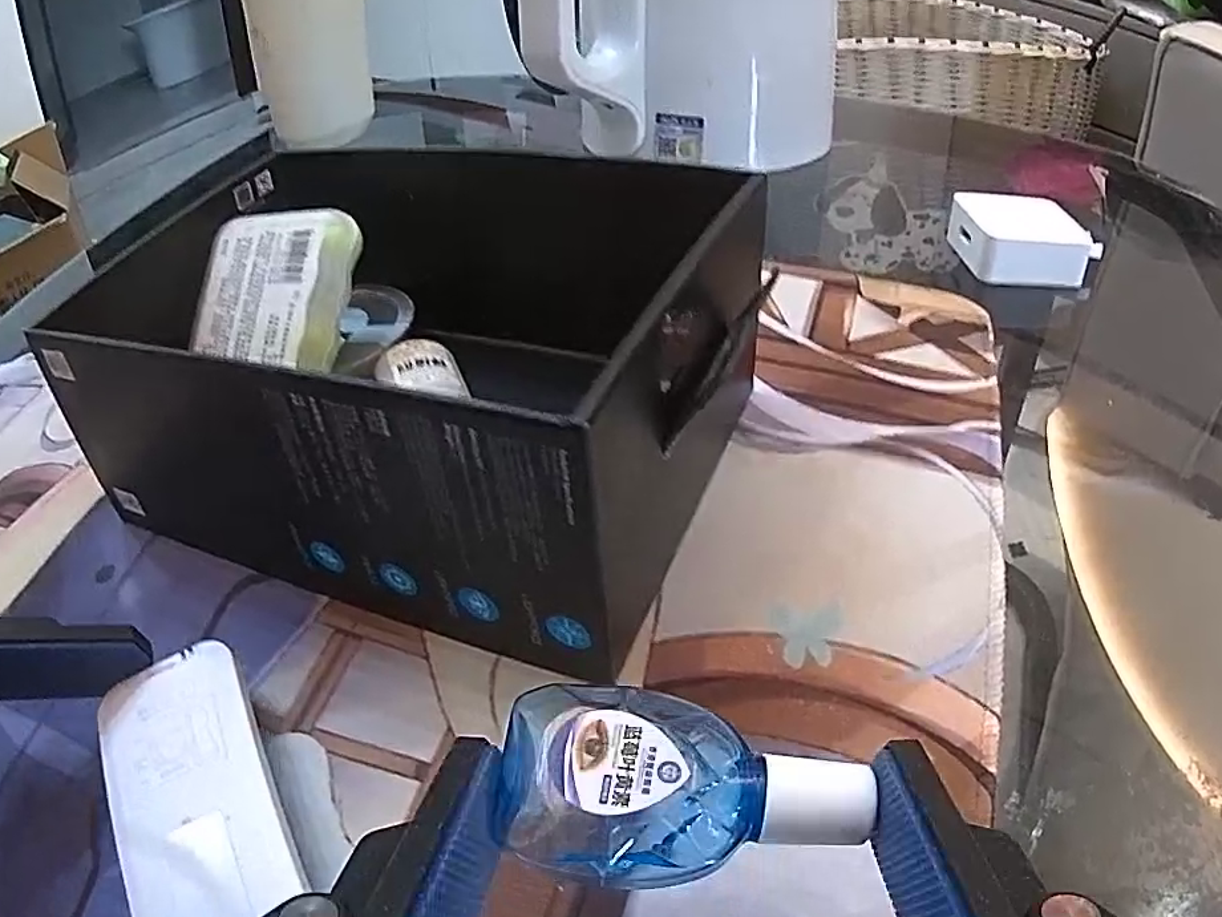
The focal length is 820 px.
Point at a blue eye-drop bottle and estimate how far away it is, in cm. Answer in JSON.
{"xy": [623, 786], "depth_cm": 10.8}
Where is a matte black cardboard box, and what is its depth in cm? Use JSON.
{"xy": [520, 516], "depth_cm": 14.5}
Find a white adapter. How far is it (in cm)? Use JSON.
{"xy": [1015, 239], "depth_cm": 30.2}
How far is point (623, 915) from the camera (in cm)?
14.5
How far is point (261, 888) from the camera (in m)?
0.127
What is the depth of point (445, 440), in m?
0.137
